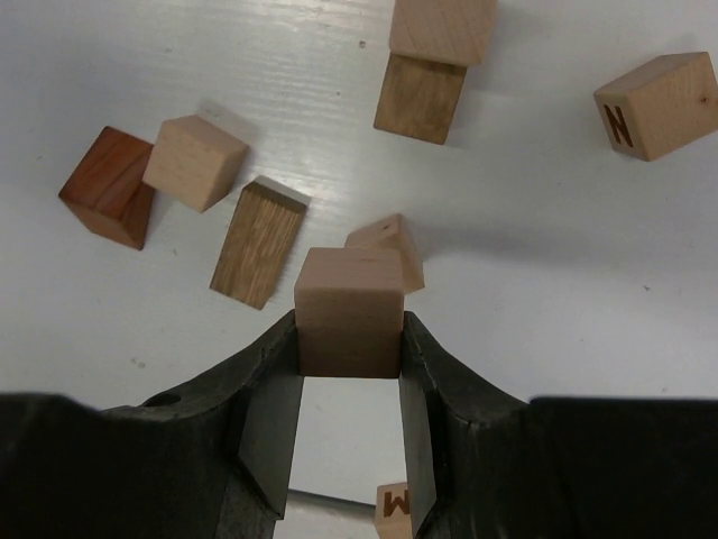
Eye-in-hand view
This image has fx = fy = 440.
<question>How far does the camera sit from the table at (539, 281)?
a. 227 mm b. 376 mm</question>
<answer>a.</answer>
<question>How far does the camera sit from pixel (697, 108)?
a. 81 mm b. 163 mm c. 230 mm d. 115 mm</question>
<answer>b.</answer>
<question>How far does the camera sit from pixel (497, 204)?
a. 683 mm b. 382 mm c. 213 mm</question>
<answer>c.</answer>
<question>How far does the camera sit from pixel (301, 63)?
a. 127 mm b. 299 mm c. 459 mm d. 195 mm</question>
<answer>d.</answer>
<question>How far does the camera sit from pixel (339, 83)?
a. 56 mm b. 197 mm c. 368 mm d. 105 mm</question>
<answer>b.</answer>
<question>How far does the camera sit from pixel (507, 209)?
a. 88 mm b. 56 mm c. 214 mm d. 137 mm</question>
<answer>c.</answer>
